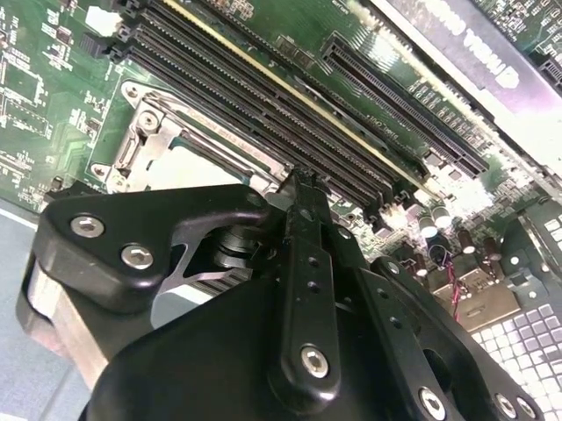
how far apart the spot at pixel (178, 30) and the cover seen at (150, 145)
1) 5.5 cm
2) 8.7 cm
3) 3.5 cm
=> 1
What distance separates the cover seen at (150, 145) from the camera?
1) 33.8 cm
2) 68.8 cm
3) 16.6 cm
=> 3
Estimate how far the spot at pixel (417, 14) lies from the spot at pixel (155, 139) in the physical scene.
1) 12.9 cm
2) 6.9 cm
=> 1
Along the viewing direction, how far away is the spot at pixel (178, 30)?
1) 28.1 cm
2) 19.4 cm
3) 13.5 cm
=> 3
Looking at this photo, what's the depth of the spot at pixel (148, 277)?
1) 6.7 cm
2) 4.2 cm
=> 1
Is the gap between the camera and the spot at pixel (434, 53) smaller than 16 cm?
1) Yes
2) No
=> 1
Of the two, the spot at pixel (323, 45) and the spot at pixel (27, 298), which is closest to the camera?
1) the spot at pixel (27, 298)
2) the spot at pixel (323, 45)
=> 1
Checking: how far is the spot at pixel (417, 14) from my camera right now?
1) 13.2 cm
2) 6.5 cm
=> 2
